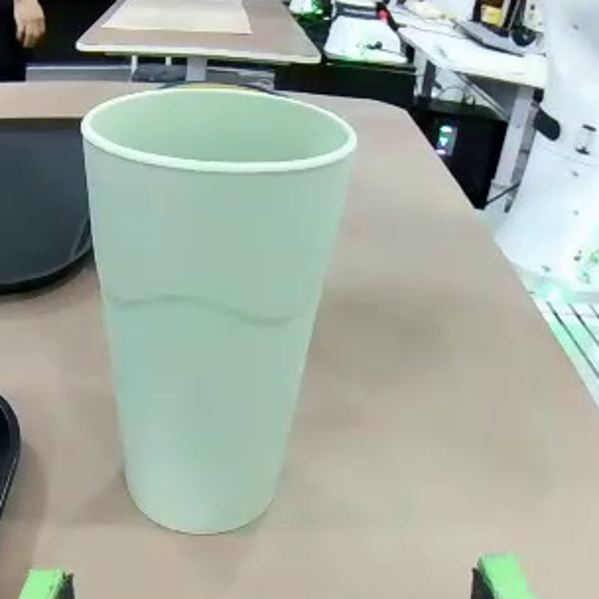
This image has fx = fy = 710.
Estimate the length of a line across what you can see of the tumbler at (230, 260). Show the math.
Physical size ≈ 17.0 cm
Endpoints: (213, 87), (256, 516)
Apparent size = sqrt((256 - 213)^2 + (516 - 87)^2) = 431 px
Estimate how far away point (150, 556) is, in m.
0.274
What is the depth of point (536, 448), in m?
0.351
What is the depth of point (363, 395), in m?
0.371
